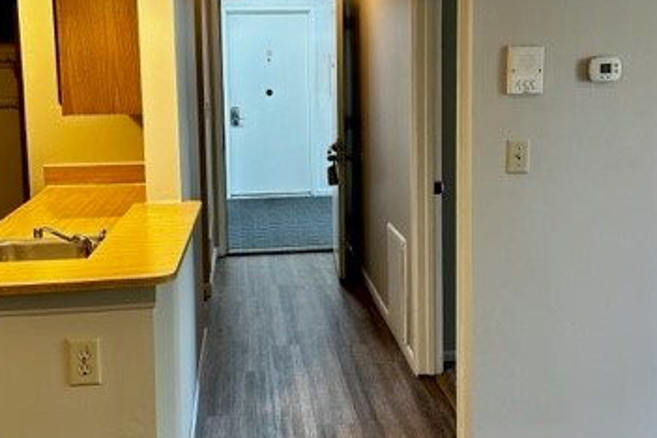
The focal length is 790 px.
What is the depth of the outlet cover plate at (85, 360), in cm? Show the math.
Edges: (83, 339), (83, 387)
Physical span ≈ 11.8 cm
Span in pixels = 387 - 339 = 48 px
Distance = focal length · physical span / span in pixels = 790 · 11.8 / 48 = 194.2 cm
